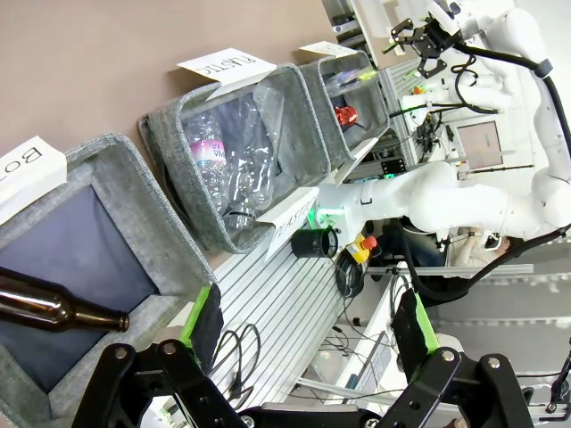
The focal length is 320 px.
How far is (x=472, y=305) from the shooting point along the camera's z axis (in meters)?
2.32

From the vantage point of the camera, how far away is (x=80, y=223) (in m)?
0.34

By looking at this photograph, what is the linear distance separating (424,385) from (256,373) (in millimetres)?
734

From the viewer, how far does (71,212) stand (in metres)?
0.33

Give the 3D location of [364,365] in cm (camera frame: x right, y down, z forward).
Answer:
(24.3, 45.1, 90.9)

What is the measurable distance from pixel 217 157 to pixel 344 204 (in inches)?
18.99

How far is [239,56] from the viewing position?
1.557ft

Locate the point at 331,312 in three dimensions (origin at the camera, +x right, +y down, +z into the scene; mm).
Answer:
(148, 302, 1008)

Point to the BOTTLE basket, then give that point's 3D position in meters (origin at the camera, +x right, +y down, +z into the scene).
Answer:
[135, 187], at (-0.171, -0.035, 0.341)

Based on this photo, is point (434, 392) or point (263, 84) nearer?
point (434, 392)

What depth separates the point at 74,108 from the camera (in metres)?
0.33

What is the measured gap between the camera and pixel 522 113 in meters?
2.13

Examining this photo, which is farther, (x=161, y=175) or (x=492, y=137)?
(x=492, y=137)

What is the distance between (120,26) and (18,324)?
0.42 m

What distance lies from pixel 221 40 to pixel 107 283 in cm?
45.5

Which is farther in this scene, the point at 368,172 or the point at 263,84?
the point at 368,172

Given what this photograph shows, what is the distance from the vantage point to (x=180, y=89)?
460 mm

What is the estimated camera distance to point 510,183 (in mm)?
2434
